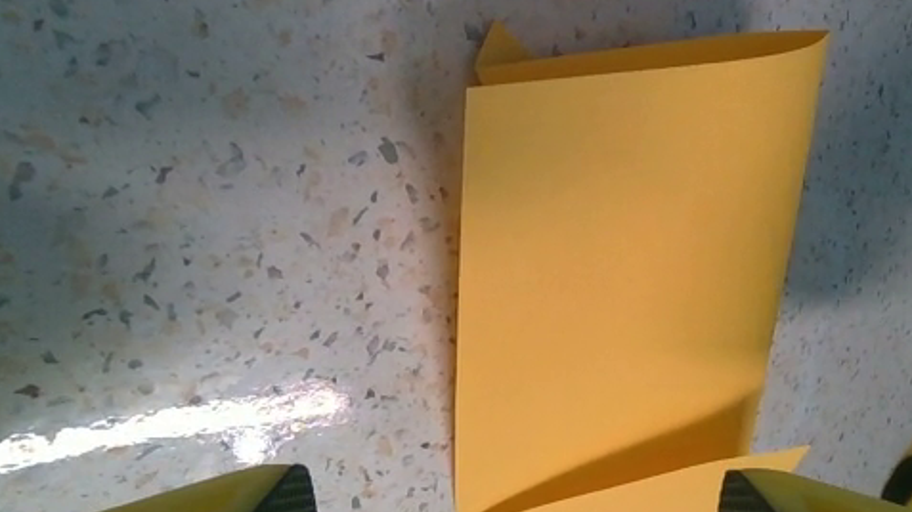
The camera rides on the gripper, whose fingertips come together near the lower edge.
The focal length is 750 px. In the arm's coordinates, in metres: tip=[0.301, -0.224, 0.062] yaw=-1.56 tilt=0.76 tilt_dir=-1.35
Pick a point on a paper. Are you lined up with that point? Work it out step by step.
Paper: pixel (633, 174)
Where the gripper would land if lowered vertically: (315, 357)
Gap right in the image ≈ 0.060 m
Gap up in the image ≈ 0.026 m
Image right, in the arm's axes = (cos(yaw), sin(yaw)) = (cos(-1.56), sin(-1.56)) = (0.011, -1.000)
Image up, in the arm's axes = (-sin(yaw), cos(yaw)) = (1.000, 0.011)
Move = gap right × image right + gap up × image up = 0.060 × (0.011, -1.000) + 0.026 × (1.000, 0.011) = (0.027, -0.060) m
Target = tip + move = (0.301, -0.224) + (0.027, -0.060) = (0.328, -0.284) m
Distance to move = √(0.027² + (-0.060)²) = 0.066 m
Lined up (within 0.02 m)? 0.066 ≥ 0.02, so no
